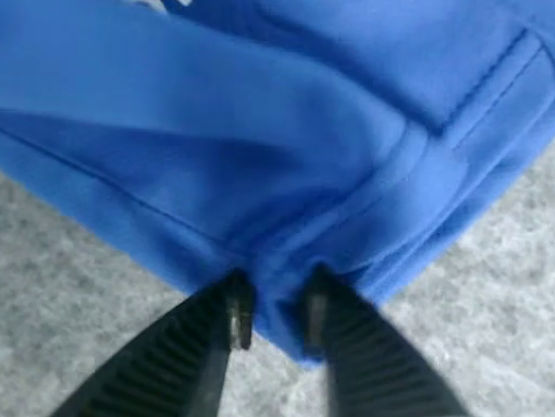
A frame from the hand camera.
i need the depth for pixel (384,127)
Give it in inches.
4

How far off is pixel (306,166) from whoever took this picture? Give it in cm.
12

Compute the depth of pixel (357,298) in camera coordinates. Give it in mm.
110

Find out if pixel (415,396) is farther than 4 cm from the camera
Yep.

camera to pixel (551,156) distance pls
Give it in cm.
12

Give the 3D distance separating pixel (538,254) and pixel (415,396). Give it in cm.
6

